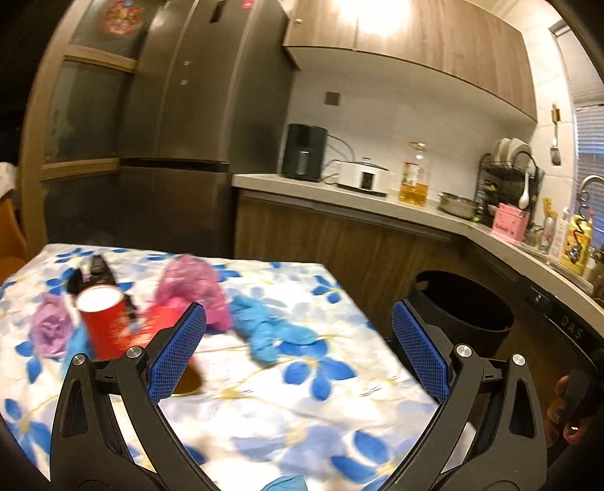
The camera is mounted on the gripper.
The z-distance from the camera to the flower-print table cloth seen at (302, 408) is 18.7cm.
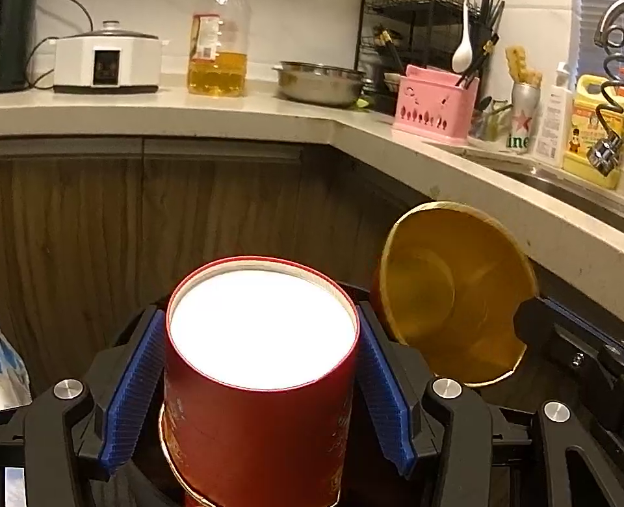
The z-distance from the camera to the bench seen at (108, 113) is 55.5cm.
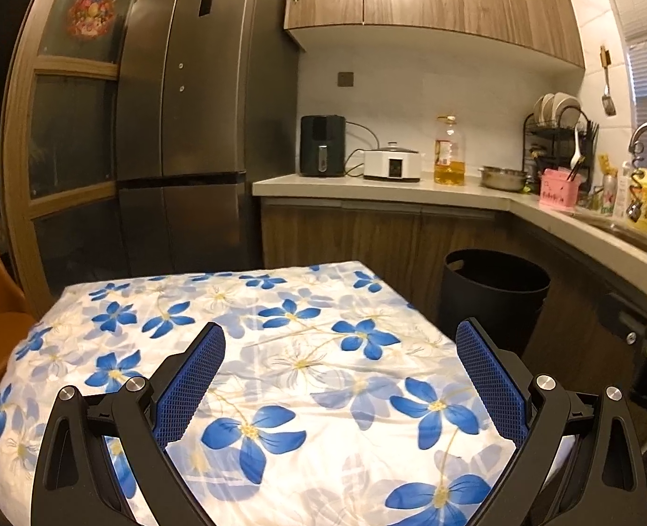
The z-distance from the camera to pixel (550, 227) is 59.4cm.
